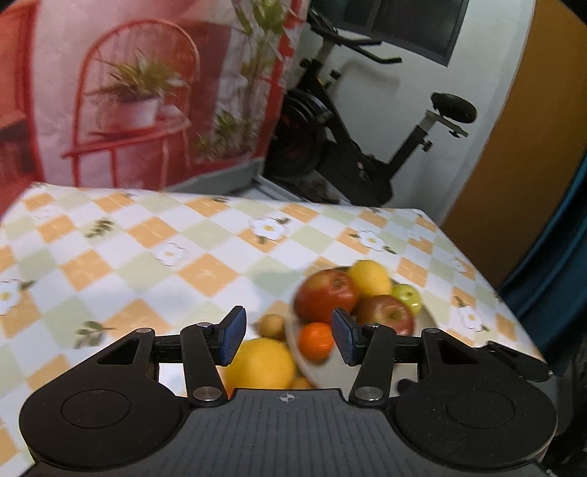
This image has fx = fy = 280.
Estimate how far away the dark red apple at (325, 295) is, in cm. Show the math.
Actual size ≈ 6.6 cm
Opposite edges: (295, 313), (352, 281)
Size in pixels = √((352 - 295)² + (313 - 281)²) = 65 px
Distance from the camera = focal length · actual size / size in pixels = 280 · 6.6 / 65 = 28.4 cm
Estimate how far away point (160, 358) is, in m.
0.091
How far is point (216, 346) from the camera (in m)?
0.099
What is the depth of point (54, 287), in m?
0.229
